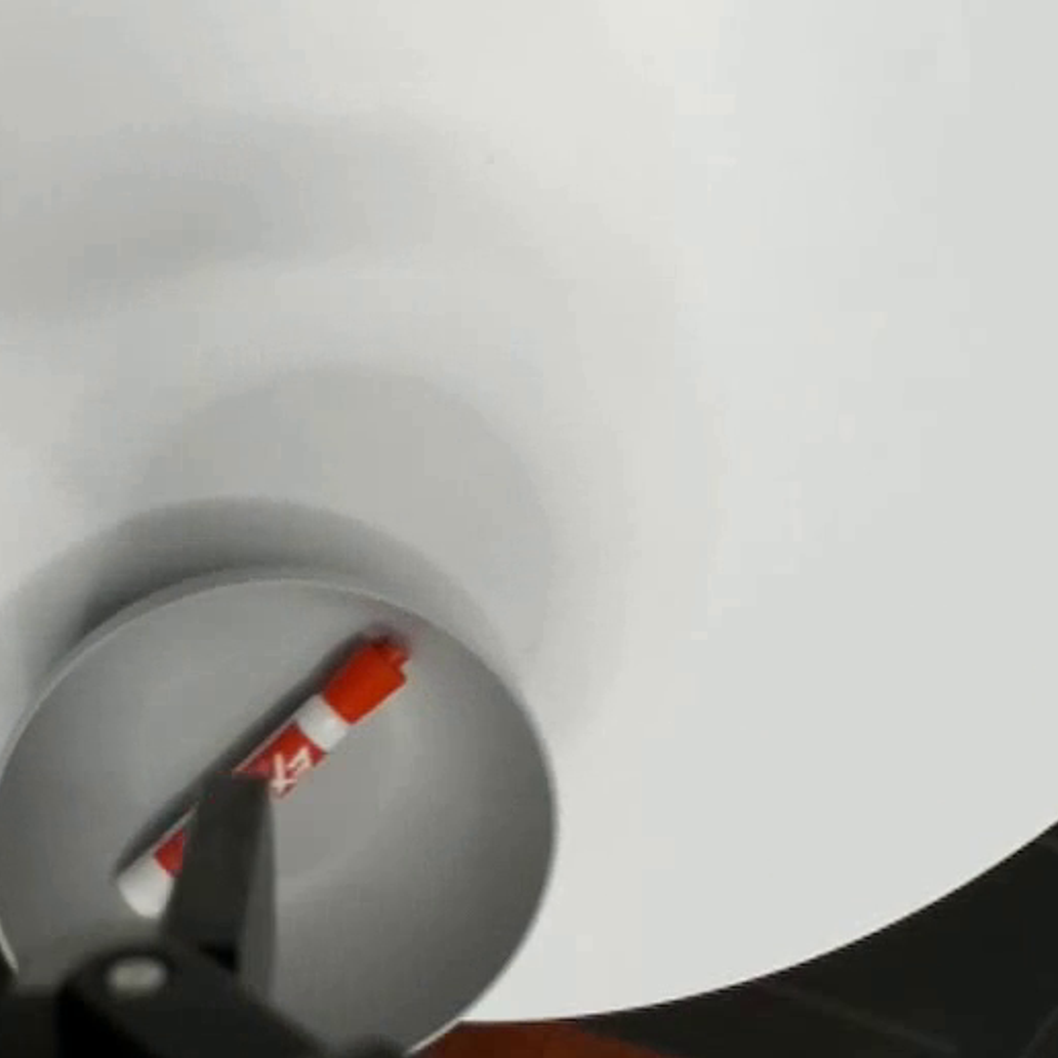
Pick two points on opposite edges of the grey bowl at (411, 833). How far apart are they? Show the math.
True size ≈ 16.8 cm
Edges: (15, 740), (551, 862)
Apparent size = √((551 − 15)² + (862 − 740)²) = 550 px
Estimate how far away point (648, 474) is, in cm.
50.2
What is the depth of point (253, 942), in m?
0.133
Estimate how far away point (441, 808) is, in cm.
50.2
